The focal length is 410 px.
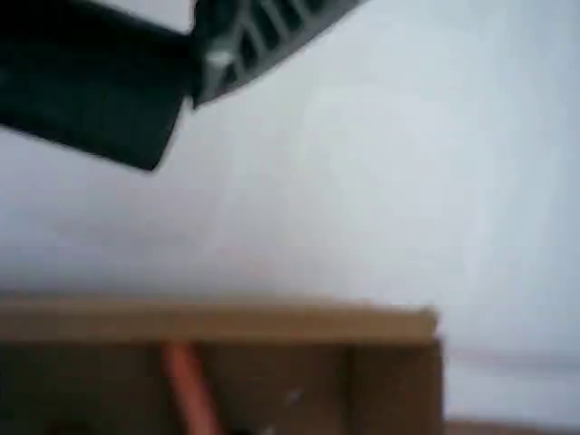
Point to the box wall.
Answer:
(217, 325)

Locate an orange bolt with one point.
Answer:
(186, 386)

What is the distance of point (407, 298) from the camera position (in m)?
0.208

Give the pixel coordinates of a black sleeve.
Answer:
(91, 91)
